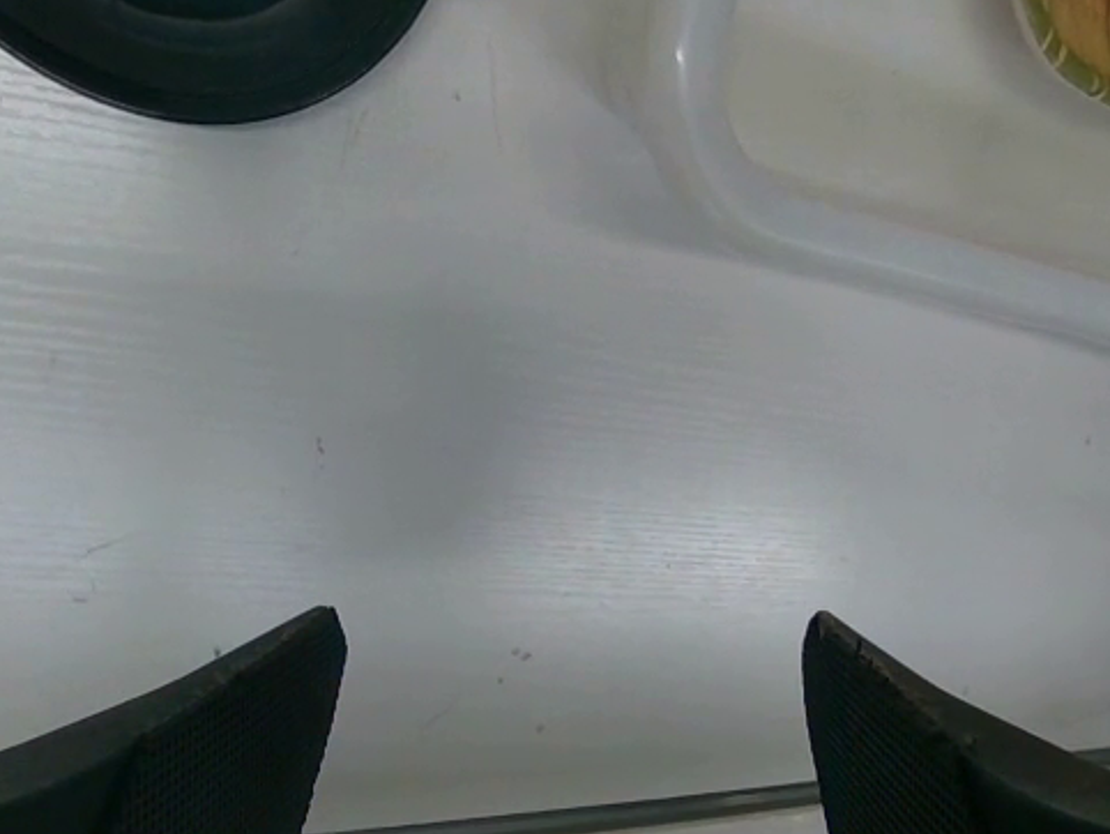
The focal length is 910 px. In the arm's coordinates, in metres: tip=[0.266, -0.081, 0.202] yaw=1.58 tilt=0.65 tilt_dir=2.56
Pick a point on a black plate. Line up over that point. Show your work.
Black plate: pixel (166, 40)
Where the gripper would land: (374, 387)
Offset right in the picture ≈ -0.052 m
Offset up in the picture ≈ 0.105 m
Picture right, in the arm's axes = (cos(yaw), sin(yaw)) = (cos(1.58), sin(1.58)) = (-0.009, 1.000)
Picture up, in the arm's axes = (-sin(yaw), cos(yaw)) = (-1.000, -0.009)
Move = offset right · picture right + offset up · picture up = -0.052 · (-0.009, 1.000) + 0.105 · (-1.000, -0.009) = (-0.105, -0.053) m
Goal = tip + move = (0.266, -0.081) + (-0.105, -0.053) = (0.161, -0.134) m
Distance to move = √((-0.105)² + (-0.053)²) = 0.118 m
Lined up to begin with (within 0.02 m)? 0.118 ≥ 0.02, so no
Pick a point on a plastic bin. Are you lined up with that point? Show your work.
Plastic bin: pixel (862, 116)
Where the gripper would land: (374, 387)
Offset right in the picture ≈ 0.191 m
Offset up in the picture ≈ 0.093 m
Picture right, in the arm's axes = (cos(yaw), sin(yaw)) = (cos(1.58), sin(1.58)) = (-0.009, 1.000)
Picture up, in the arm's axes = (-sin(yaw), cos(yaw)) = (-1.000, -0.009)
Move = offset right · picture right + offset up · picture up = 0.191 · (-0.009, 1.000) + 0.093 · (-1.000, -0.009) = (-0.095, 0.190) m
Goal = tip + move = (0.266, -0.081) + (-0.095, 0.190) = (0.171, 0.109) m
Distance to move = √((-0.095)² + 0.190²) = 0.212 m
Lined up (within 0.02 m)? 0.212 ≥ 0.02, so no
